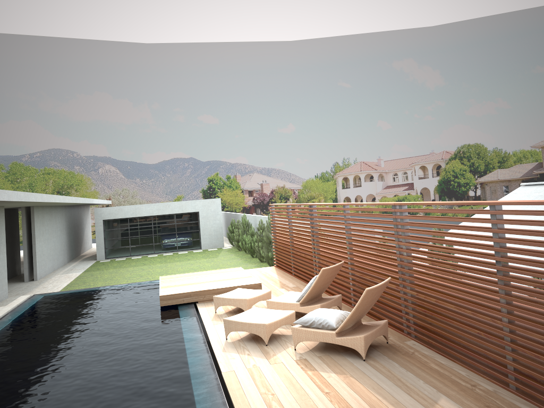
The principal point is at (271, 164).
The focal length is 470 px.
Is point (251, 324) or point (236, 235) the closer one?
point (251, 324)

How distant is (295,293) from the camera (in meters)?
7.98

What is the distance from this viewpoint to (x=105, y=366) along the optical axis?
5.91 meters

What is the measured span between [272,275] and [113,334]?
4962 millimetres

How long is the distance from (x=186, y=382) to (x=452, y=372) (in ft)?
9.29

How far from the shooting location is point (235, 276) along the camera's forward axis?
1048 centimetres

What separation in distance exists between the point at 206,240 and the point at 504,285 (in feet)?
75.4

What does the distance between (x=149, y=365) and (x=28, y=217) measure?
16058 millimetres

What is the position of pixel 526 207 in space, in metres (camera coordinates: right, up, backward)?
(7.37, -1.24, -13.61)

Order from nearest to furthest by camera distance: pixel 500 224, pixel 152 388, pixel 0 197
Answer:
pixel 500 224 → pixel 152 388 → pixel 0 197

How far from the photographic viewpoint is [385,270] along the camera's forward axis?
659 centimetres

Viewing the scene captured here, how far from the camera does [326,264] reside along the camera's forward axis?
9163 millimetres

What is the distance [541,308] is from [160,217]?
77.8 ft

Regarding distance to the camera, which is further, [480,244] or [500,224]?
[480,244]

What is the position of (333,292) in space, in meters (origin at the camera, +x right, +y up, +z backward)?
(1.13, -2.36, -8.64)

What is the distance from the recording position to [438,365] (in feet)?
16.5

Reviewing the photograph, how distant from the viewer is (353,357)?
549cm

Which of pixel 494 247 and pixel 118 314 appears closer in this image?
pixel 494 247

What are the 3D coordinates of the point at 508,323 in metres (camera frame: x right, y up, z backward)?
(2.16, -1.45, -4.28)

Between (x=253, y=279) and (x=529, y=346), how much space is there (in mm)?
6438

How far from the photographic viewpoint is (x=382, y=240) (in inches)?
259

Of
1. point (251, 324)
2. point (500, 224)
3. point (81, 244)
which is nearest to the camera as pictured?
point (500, 224)

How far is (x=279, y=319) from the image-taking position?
6433 mm
